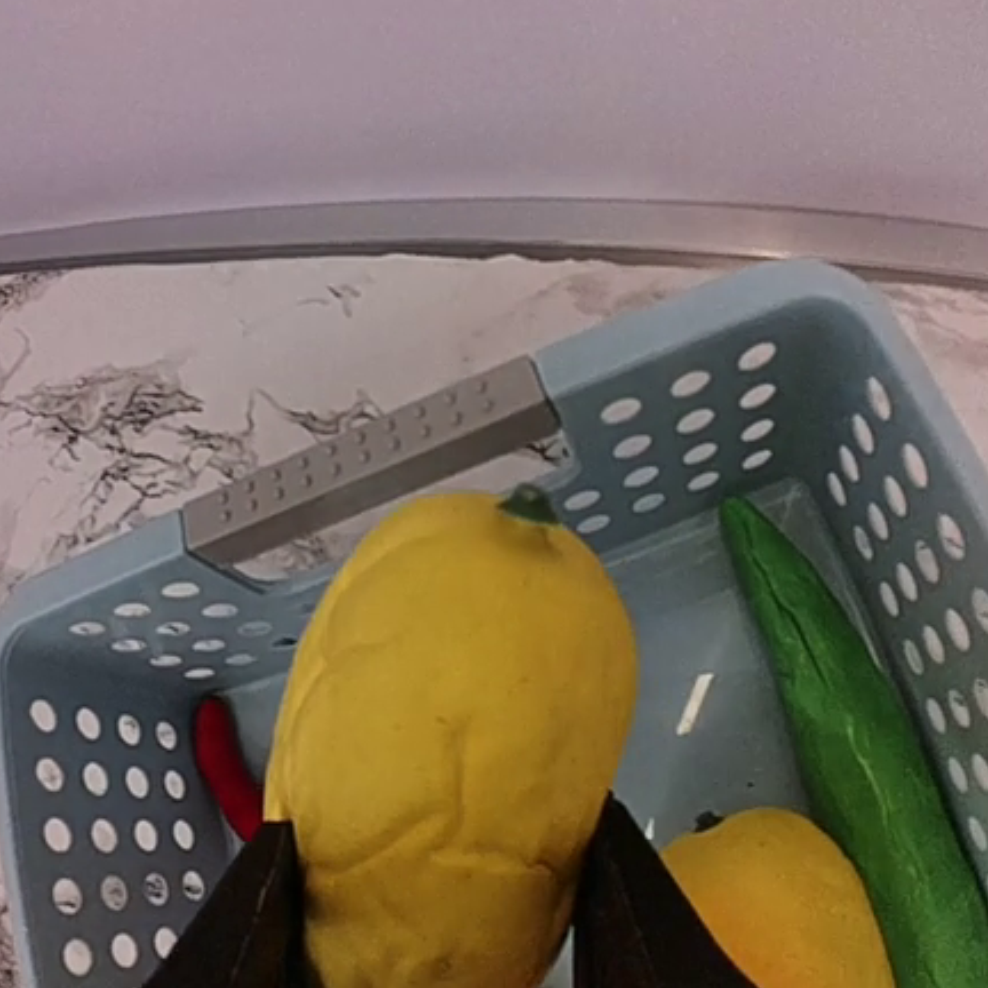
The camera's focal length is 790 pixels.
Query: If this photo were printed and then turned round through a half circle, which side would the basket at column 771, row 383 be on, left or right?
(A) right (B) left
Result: B
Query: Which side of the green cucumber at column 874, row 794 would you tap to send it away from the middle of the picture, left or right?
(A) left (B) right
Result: A
